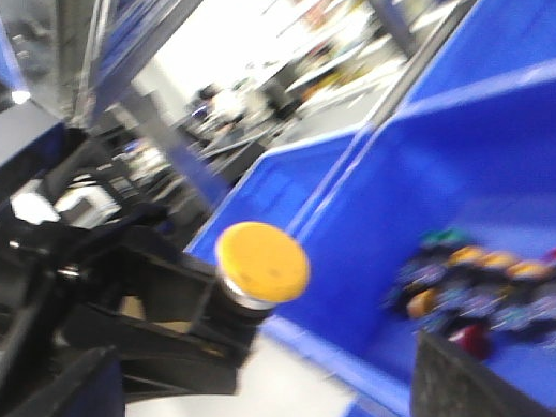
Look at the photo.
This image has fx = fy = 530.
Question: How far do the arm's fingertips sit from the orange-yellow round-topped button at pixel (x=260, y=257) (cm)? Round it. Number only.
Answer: 9

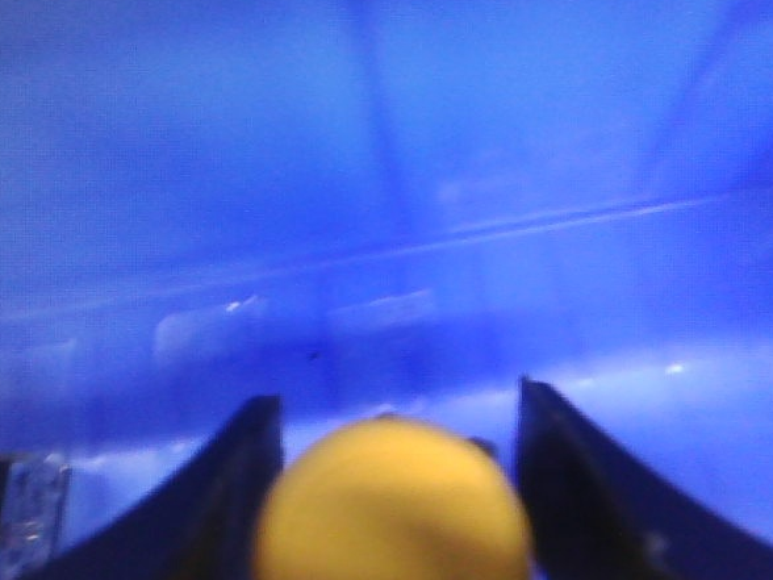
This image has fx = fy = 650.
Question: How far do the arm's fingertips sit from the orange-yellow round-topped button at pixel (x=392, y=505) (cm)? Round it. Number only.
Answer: 3

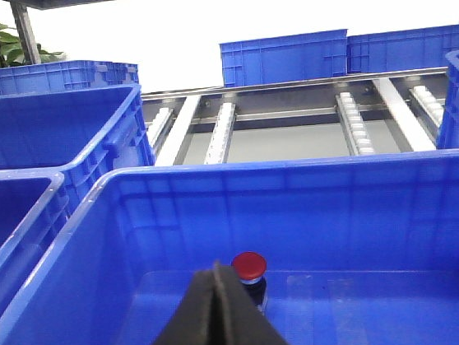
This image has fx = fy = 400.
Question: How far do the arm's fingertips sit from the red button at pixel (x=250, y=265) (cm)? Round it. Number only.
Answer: 33

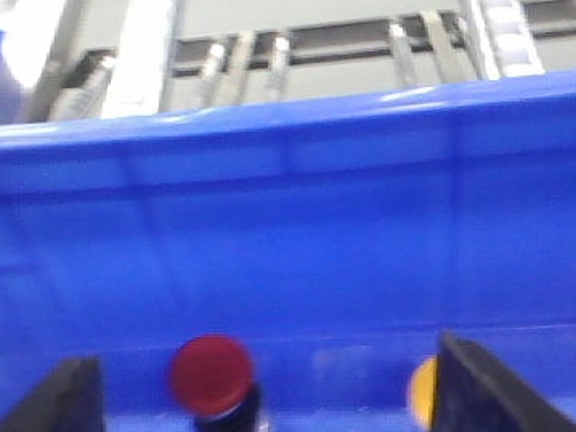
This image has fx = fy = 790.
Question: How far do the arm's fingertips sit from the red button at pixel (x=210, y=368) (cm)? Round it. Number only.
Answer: 23

